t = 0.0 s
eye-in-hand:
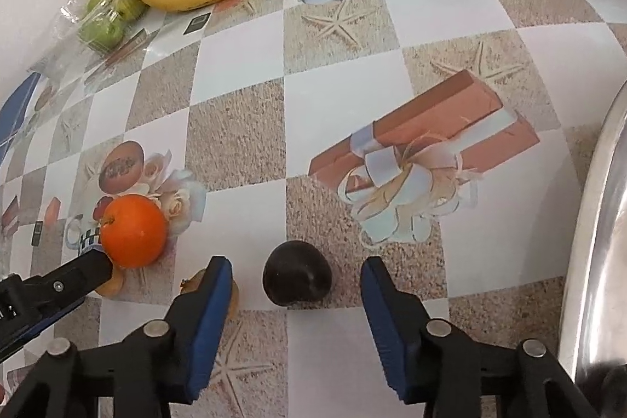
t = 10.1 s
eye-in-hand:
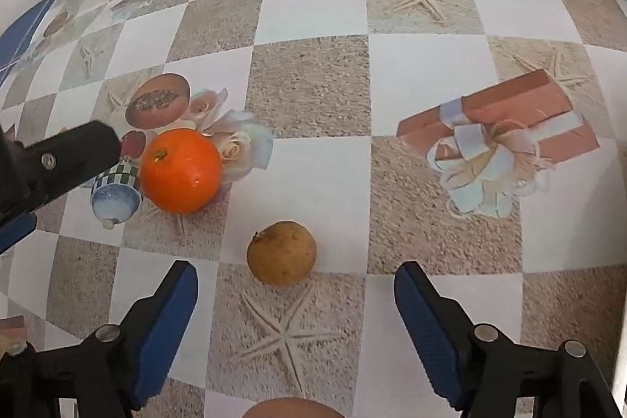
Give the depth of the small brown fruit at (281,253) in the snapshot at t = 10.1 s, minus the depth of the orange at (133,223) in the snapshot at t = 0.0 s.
-3.5 centimeters

